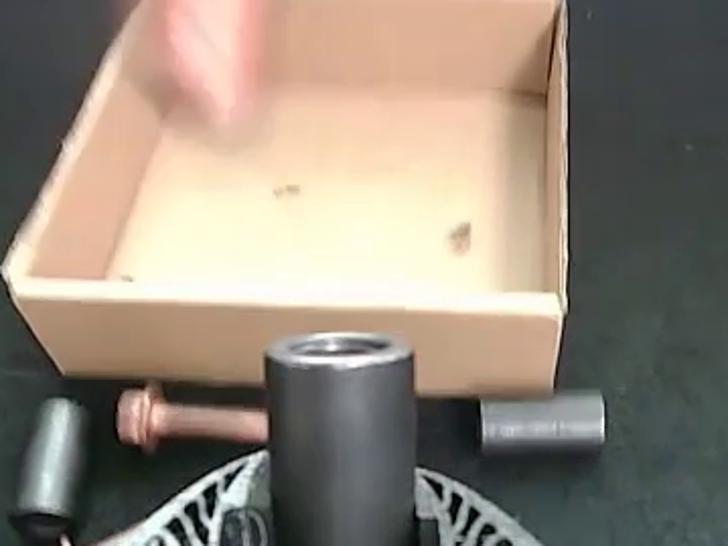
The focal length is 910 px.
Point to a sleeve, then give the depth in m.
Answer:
[337, 451], 0.114 m

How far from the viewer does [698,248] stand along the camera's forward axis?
0.310 m

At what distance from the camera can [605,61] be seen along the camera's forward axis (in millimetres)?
390

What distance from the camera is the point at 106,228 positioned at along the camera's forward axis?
0.318 meters

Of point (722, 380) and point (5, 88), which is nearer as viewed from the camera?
point (722, 380)

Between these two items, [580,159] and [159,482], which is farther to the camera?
[580,159]

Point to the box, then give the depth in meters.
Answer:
(293, 317), 0.260 meters

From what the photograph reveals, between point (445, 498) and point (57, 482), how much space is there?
16.0 centimetres

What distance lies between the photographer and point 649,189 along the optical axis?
333 millimetres

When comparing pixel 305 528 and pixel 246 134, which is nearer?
pixel 305 528

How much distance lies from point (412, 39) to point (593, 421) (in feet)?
0.596

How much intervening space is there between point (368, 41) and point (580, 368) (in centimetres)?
16.7

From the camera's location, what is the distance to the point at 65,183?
0.291 meters

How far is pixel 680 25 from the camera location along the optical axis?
0.405 m

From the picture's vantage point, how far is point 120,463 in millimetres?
267

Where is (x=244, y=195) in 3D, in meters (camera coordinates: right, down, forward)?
(-0.044, -0.028, 0.341)

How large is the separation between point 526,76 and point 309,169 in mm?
96

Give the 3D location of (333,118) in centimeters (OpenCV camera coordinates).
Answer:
(-1.2, -6.1, 36.8)

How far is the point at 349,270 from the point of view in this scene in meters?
0.310
